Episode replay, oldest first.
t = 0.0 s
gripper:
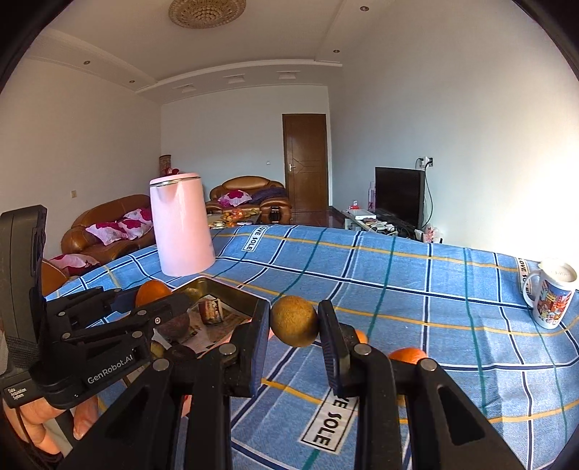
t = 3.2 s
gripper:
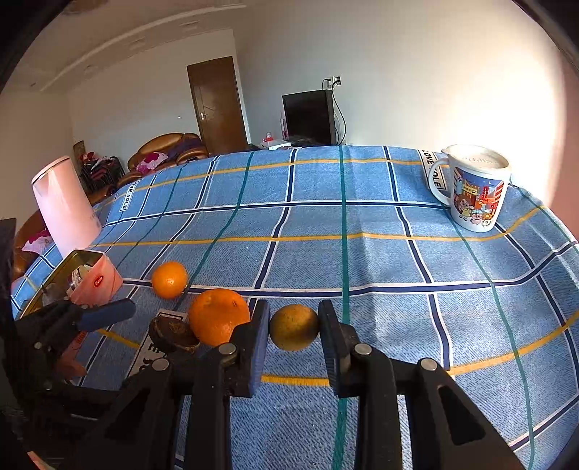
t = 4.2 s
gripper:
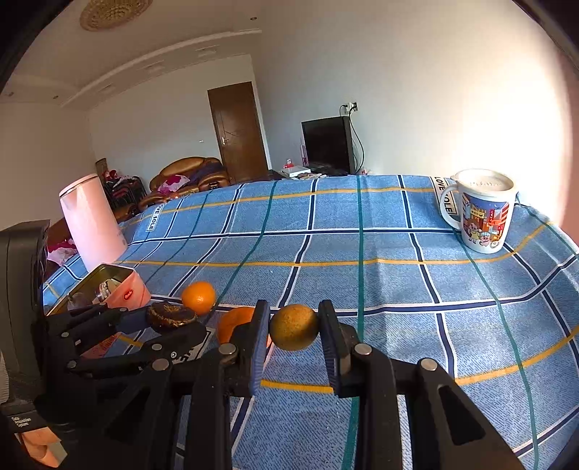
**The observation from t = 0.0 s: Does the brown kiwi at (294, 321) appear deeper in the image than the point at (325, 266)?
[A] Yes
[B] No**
[B]

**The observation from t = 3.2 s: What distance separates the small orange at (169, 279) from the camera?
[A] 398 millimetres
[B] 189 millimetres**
[B]

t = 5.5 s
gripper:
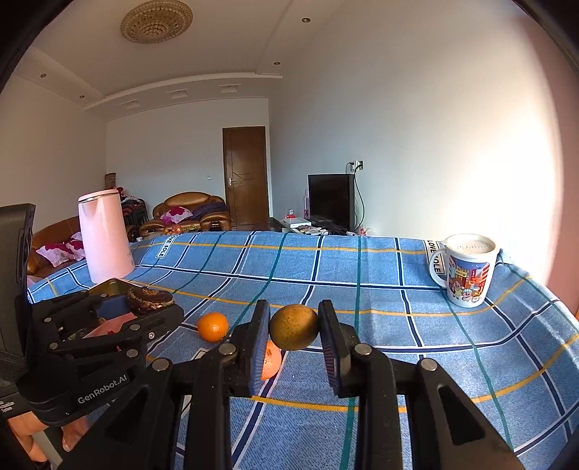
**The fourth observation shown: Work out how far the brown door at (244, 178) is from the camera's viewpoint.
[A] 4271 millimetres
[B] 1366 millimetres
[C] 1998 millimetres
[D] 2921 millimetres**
[A]

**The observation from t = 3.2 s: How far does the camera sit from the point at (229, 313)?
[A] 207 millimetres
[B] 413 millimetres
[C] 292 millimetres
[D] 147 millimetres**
[D]

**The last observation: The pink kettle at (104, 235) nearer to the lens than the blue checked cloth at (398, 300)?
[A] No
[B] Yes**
[A]

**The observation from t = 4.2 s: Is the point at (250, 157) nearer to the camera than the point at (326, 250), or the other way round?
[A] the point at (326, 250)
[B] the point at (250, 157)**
[A]

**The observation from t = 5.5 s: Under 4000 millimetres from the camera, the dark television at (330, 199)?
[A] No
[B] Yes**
[B]

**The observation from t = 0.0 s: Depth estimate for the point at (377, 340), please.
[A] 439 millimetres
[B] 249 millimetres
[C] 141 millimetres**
[B]

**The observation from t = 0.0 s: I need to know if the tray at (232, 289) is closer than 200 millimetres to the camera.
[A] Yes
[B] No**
[B]

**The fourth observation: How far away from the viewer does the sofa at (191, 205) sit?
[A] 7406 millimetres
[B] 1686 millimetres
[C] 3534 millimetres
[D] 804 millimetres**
[C]

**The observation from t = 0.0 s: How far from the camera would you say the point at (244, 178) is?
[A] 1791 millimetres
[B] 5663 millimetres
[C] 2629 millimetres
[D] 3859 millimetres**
[D]

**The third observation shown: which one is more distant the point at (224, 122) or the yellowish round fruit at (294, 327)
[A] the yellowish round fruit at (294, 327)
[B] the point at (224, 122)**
[B]

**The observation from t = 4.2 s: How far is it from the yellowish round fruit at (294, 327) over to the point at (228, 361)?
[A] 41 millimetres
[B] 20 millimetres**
[A]

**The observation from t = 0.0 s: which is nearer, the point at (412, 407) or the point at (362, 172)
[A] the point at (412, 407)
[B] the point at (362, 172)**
[A]

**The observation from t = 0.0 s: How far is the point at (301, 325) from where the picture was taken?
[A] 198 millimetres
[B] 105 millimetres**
[B]

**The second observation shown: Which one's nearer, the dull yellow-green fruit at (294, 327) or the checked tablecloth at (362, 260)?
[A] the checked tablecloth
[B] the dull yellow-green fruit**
[B]

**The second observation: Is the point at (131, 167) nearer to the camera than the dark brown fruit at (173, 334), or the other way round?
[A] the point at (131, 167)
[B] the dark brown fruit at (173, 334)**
[B]

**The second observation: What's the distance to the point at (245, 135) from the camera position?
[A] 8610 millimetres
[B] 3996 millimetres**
[B]

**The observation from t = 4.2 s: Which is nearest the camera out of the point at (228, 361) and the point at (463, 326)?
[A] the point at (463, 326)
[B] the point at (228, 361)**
[B]

